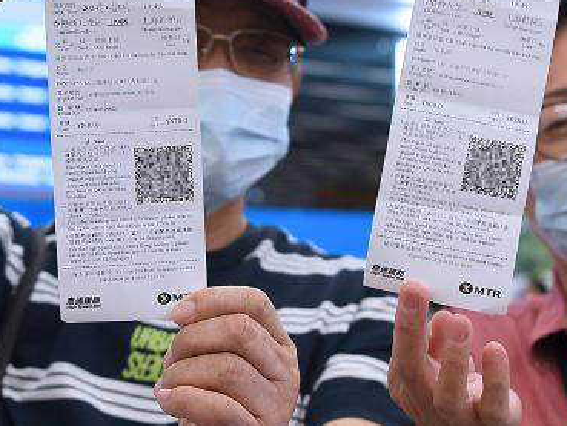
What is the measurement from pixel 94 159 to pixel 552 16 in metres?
0.44

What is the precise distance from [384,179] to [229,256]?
42cm

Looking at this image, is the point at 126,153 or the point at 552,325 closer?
the point at 126,153

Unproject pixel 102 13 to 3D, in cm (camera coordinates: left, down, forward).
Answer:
(16, -18, 119)

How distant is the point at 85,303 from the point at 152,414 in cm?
31

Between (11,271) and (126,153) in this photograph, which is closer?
(126,153)

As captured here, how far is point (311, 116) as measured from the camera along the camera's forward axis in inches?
453

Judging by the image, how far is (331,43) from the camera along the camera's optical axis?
1210 cm

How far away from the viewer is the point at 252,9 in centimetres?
157

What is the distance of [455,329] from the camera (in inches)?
47.9

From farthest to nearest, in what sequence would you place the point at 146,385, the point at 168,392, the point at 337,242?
the point at 337,242, the point at 146,385, the point at 168,392

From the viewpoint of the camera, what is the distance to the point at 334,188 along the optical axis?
11.4 metres

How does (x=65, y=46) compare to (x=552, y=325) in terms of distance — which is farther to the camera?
(x=552, y=325)

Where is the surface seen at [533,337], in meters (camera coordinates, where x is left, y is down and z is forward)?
(-0.32, 0.16, 1.67)

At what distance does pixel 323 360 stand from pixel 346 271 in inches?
5.1

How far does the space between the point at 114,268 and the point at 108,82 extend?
17cm

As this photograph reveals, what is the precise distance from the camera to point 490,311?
3.96 feet

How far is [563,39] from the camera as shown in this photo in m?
1.66

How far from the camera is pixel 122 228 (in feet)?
3.92

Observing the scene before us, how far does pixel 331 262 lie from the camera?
5.33 feet

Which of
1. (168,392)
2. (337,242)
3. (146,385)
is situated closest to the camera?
(168,392)

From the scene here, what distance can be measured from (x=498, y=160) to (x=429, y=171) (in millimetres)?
65

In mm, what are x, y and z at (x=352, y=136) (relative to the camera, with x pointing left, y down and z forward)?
(-610, -679, 11666)
